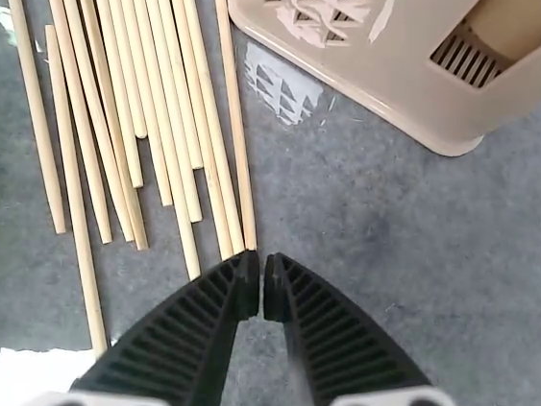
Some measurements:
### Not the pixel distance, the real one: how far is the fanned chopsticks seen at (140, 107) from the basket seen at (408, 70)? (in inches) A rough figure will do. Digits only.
5

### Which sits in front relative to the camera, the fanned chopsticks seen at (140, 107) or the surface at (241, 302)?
surface at (241, 302)

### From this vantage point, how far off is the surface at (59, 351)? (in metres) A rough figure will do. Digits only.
0.19

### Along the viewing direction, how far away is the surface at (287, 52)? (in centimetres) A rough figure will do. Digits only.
21

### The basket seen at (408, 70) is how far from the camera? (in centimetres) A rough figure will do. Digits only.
17

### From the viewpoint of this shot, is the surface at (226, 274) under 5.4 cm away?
no

